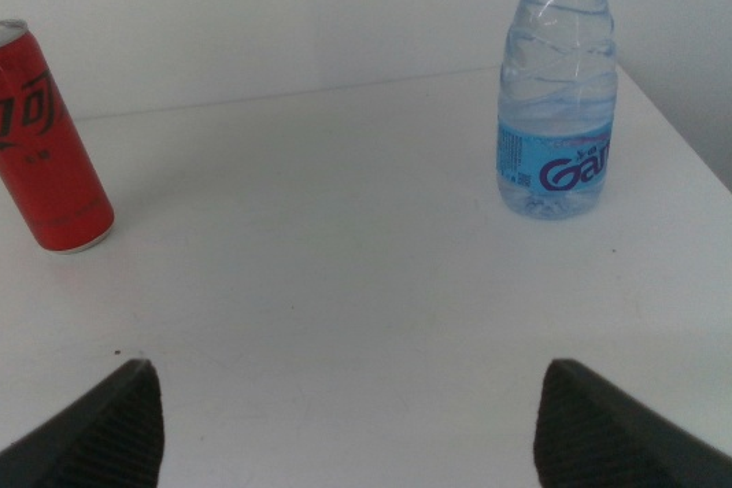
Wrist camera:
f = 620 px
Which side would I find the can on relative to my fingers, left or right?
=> I'm going with left.
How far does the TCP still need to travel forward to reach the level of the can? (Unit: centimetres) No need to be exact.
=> 28 centimetres or so.
